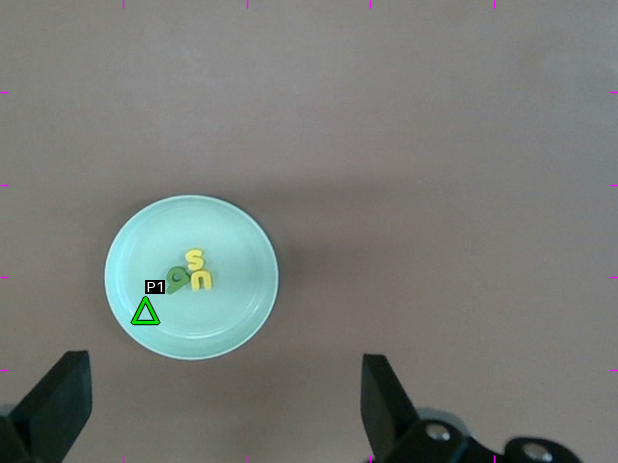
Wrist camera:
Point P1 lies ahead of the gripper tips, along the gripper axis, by 0.38 m.
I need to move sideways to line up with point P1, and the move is 0.12 m left.
